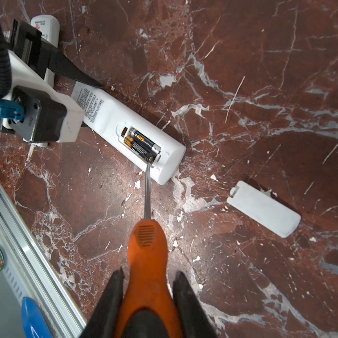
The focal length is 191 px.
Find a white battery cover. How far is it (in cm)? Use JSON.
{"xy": [263, 209], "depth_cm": 18.1}
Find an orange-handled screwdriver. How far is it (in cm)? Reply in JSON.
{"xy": [147, 248], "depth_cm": 8.5}
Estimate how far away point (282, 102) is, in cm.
17.7
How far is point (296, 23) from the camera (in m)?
0.170
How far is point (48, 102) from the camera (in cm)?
13.8
